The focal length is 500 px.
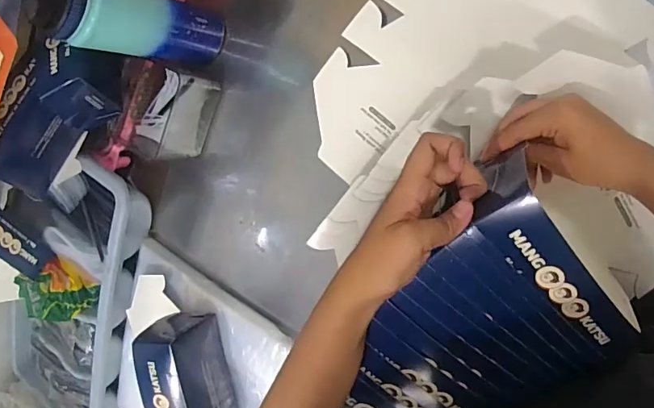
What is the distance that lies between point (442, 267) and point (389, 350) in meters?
0.085

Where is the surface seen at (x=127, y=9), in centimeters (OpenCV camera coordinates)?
(-22.8, -21.2, 48.8)

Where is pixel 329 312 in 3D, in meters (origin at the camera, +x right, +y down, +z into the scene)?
(0.000, 0.075, 0.341)

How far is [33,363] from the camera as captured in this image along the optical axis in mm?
831

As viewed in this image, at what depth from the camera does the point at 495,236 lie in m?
0.319

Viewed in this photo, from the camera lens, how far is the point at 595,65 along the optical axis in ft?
1.159

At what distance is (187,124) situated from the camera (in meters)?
0.611

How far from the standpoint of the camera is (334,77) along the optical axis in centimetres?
54.0

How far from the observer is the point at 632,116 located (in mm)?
1114

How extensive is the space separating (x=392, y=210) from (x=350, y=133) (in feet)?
0.734

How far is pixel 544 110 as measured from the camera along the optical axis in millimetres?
347

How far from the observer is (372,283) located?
12.70 inches

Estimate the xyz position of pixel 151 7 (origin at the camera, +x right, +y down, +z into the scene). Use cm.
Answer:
(-21.1, -22.4, 51.8)

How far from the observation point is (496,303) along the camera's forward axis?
0.339 meters
